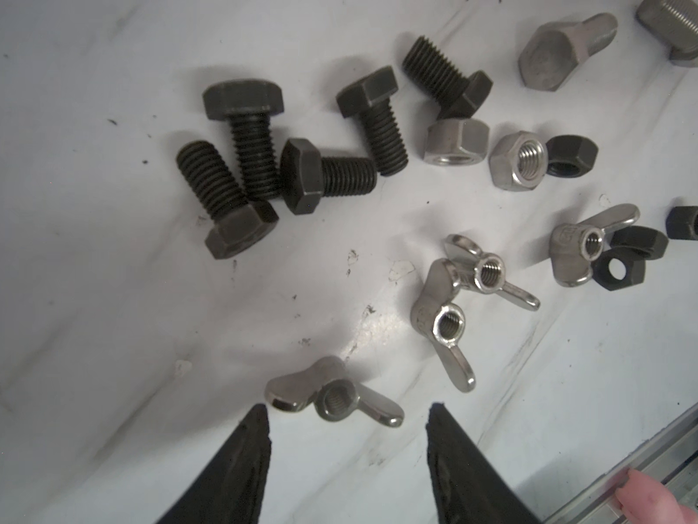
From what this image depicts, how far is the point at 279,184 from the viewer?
102mm

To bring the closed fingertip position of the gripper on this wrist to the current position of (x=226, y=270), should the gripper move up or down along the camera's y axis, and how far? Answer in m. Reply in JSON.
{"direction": "up", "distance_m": 0.046}

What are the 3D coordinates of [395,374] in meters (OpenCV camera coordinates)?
(0.022, 0.049, 0.140)

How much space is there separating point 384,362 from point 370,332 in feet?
0.05

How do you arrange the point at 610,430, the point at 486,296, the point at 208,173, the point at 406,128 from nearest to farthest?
the point at 208,173 → the point at 406,128 → the point at 486,296 → the point at 610,430

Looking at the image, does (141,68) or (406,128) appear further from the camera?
(406,128)

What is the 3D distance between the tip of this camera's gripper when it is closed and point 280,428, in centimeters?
4.5

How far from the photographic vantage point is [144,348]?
0.344 ft

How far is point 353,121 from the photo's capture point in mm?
117

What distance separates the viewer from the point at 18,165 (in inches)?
3.44

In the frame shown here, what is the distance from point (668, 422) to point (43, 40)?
0.40 metres

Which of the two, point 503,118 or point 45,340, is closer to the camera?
point 45,340

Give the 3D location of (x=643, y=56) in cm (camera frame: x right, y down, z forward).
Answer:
(17.2, -11.2, 16.8)

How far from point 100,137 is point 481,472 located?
138 millimetres

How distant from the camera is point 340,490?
0.14 m

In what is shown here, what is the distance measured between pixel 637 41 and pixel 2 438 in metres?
0.33

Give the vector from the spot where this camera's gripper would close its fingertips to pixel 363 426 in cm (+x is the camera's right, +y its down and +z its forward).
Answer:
(0.7, 2.3, 4.3)

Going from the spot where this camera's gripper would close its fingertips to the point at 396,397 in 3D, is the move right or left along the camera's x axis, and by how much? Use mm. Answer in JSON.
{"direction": "right", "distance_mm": 24}

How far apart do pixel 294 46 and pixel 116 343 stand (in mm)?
117

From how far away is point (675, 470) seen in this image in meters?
0.24

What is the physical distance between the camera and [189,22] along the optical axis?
9.6cm

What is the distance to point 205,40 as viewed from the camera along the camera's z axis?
98mm

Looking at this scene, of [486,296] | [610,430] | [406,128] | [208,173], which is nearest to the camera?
[208,173]

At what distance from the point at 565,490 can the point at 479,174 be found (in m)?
0.20

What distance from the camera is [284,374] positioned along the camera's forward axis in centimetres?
12.3

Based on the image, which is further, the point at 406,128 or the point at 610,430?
the point at 610,430

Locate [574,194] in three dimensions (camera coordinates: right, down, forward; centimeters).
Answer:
(12.7, -3.5, 16.3)
